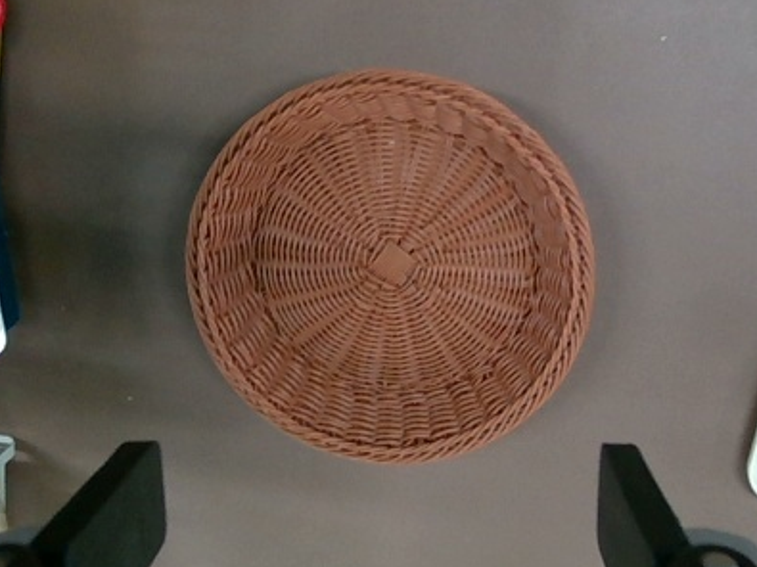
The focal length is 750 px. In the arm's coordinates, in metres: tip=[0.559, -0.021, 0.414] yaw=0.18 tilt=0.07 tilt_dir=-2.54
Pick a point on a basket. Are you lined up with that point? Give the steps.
Basket: at (391, 255)
Where the gripper would land: (457, 183)
Error right in the image ≈ -0.051 m
Error up in the image ≈ -0.058 m
Image right, in the arm's axes = (cos(yaw), sin(yaw)) = (cos(0.18), sin(0.18)) = (0.984, 0.179)
Image up, in the arm's axes = (-sin(yaw), cos(yaw)) = (-0.179, 0.984)
Move = error right × image right + error up × image up = -0.051 × (0.984, 0.179) + (-0.058) × (-0.179, 0.984) = (-0.040, -0.066) m
Target = tip + move = (0.559, -0.021) + (-0.040, -0.066) = (0.519, -0.087) m
Distance to move = √((-0.040)² + (-0.066)²) = 0.077 m
Lined up (within 0.02 m)? 0.077 ≥ 0.02, so no
